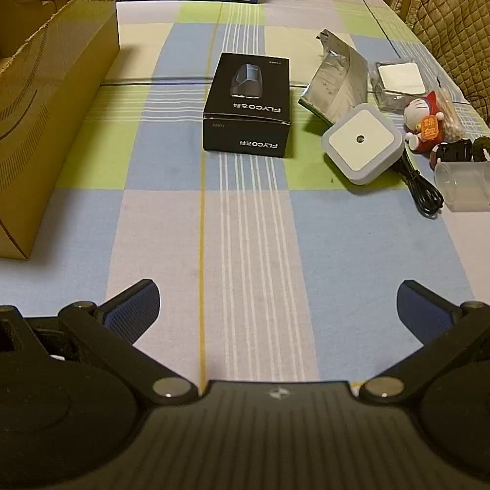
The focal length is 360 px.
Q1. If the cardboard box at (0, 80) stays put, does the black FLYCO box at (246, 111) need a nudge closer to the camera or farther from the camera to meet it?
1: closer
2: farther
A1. 1

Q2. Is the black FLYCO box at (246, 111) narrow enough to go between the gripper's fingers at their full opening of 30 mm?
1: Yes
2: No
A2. 2

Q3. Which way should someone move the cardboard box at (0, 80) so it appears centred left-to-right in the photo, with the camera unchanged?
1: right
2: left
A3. 1

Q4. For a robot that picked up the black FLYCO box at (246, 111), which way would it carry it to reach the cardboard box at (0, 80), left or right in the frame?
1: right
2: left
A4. 2

